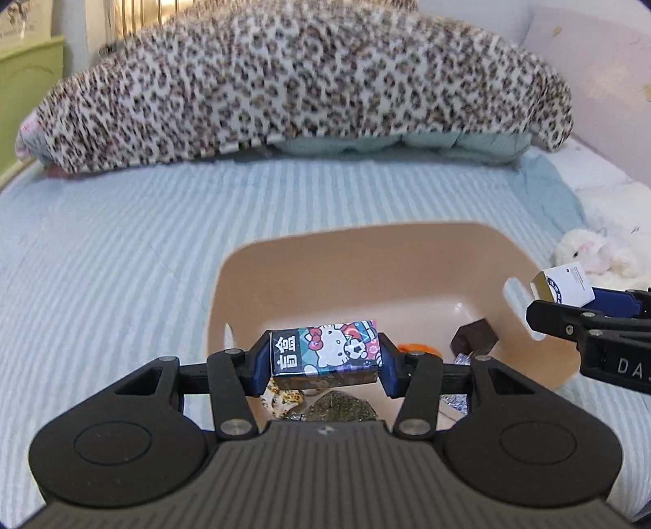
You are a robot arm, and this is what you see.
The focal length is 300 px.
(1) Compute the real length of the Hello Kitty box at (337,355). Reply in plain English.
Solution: Around 1.7 in, longest side.
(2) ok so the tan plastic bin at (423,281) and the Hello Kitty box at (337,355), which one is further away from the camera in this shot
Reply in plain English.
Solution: Farther: the tan plastic bin
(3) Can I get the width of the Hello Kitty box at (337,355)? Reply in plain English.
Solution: 1.0 in, roughly.
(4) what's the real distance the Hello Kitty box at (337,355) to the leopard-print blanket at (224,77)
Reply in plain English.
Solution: 22.3 in or so.
